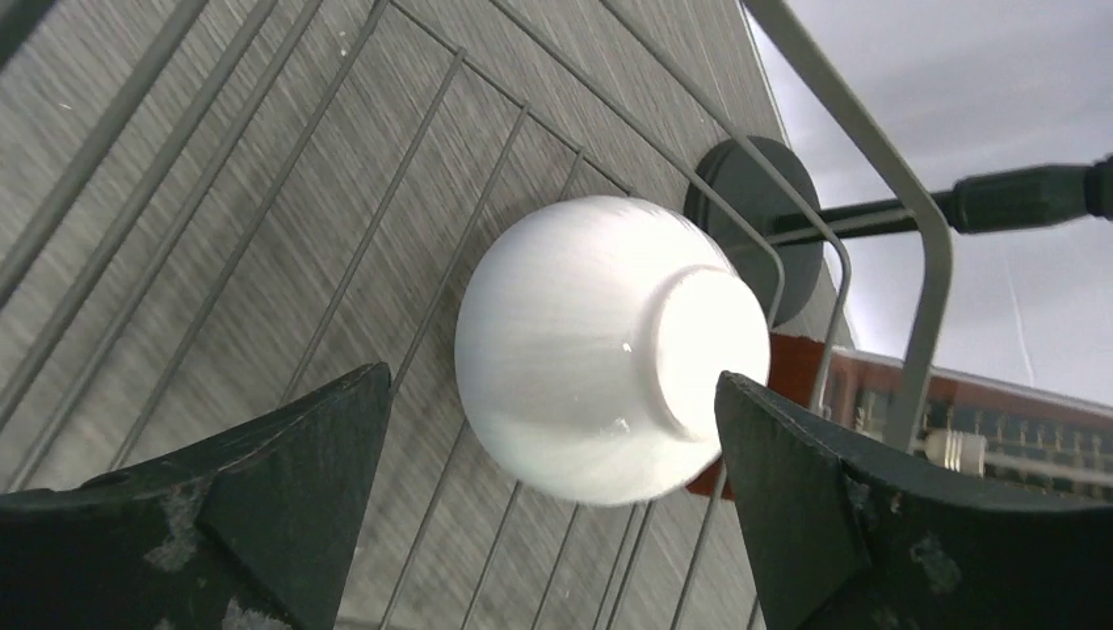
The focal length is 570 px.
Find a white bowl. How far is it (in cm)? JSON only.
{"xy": [612, 315], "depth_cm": 17.1}
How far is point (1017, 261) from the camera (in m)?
0.32
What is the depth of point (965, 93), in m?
0.29
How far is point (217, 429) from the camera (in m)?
0.18
